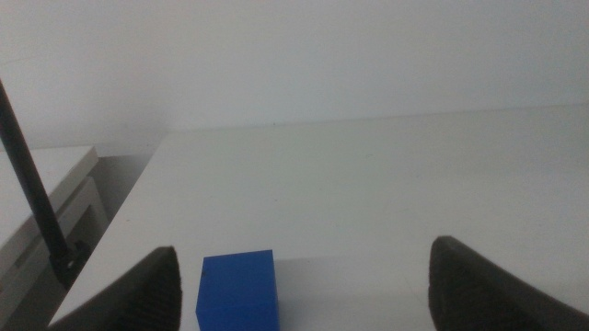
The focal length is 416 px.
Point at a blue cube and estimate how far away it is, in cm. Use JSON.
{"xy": [237, 290], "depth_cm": 28.0}
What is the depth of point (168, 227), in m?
0.441
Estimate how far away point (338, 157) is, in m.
0.551
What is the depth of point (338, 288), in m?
0.343
